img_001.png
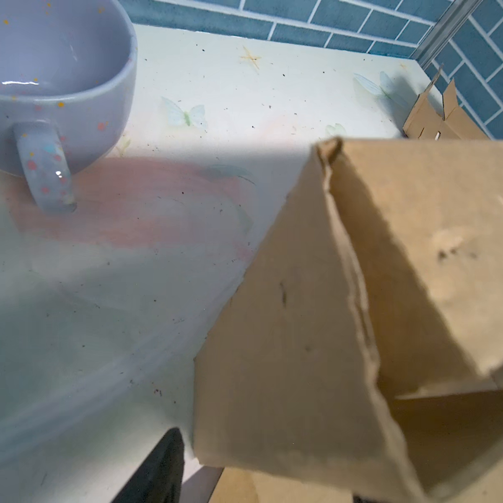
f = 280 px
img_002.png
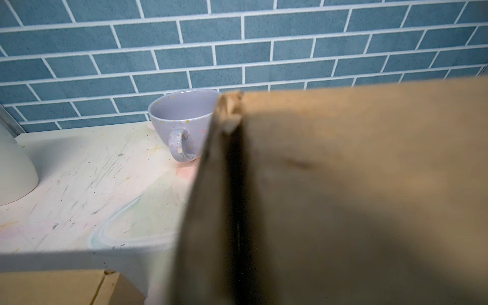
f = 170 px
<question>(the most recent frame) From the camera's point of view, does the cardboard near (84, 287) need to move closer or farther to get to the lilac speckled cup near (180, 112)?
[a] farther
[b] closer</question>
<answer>[a] farther</answer>
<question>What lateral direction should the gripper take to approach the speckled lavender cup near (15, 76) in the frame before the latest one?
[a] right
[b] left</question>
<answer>[b] left</answer>
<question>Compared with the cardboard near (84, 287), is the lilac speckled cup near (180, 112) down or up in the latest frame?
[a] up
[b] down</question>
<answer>[a] up</answer>
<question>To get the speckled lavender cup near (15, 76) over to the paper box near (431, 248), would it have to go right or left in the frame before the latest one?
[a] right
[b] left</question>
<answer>[a] right</answer>
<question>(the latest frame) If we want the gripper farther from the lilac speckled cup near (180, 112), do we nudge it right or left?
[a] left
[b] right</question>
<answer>[b] right</answer>
